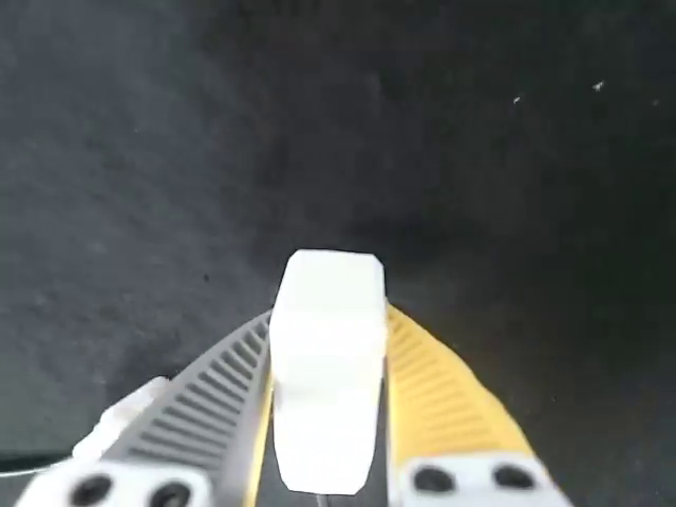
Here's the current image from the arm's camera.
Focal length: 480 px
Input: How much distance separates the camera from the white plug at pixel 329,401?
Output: 10.9 centimetres
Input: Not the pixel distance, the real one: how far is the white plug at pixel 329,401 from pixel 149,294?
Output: 6.5 centimetres
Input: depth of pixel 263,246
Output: 13.3 centimetres
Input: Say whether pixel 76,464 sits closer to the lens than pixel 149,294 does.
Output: Yes
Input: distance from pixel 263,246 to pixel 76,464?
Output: 7.1 centimetres
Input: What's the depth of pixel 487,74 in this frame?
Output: 11.4 centimetres
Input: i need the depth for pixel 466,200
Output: 12.6 centimetres
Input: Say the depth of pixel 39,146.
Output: 12.4 centimetres
